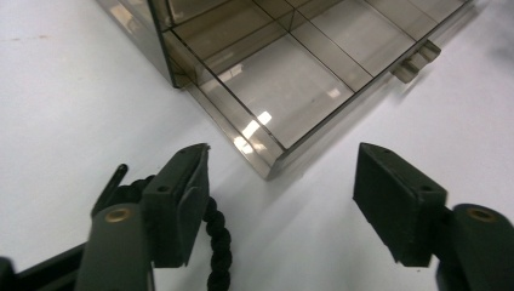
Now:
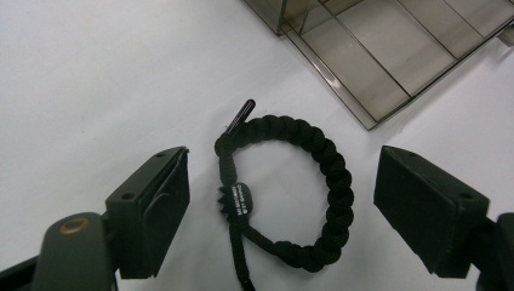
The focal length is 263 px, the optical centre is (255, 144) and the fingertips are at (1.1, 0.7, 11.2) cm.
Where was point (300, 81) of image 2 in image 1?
[197, 133]
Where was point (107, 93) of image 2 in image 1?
out of view
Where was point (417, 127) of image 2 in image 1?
[319, 171]
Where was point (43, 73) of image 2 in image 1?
out of view
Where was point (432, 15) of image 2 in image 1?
[335, 55]
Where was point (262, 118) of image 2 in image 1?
[146, 179]
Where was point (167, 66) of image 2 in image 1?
[60, 127]
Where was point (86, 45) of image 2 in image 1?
out of view
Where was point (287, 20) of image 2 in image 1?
[187, 71]
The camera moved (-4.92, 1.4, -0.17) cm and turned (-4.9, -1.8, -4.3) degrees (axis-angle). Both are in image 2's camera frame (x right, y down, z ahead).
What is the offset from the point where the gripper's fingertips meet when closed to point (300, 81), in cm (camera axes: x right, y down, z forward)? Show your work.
Match in image 1: (197, 133)
Lens distortion: small
With the camera's turn undone = (197, 133) rotated by (4.9, 1.8, 4.3) degrees = (207, 106)
Shift in x = 207 - 300 = -93 px
Pixels from centre = 207 - 255 = -48 px
Depth = (focal length * move right - pixels from centre * move ahead) / shift = (263 * (-4.92) - (-48) * (-0.17)) / (-93) = (-1293.96 - 8.16) / (-93) = -1302.12 / (-93) = 14.0 cm
Right of the camera = (x - centre x) * depth / focal length = (300 - 255) * 14.0 / 263 = 2.4 cm
Down from the camera = (y - centre y) * depth / focal length = (81 - 144) * 14.0 / 263 = -3.4 cm
Offset = (right, down, depth) - fingertips = (2.4, -3.4, 14.0) - (1.1, 0.7, 11.2) = (1.3, -4.1, 2.8) cm
If I closed now, would that point be between the fingertips? no
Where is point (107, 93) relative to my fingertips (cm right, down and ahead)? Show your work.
Match in image 1: out of view, so can't triangulate
Depth ≈ 12.9 cm
Right of the camera = (x - centre x) * depth / focal length = (107 - 255) * 12.9 / 263 = -7.3 cm
Down from the camera = (y - centre y) * depth / focal length = (93 - 144) * 12.9 / 263 = -2.5 cm
Offset = (right, down, depth) - fingertips = (-7.3, -2.5, 12.9) - (1.1, 0.7, 11.2) = (-8.4, -3.2, 1.7) cm
If I closed now, would that point be between the fingertips? no
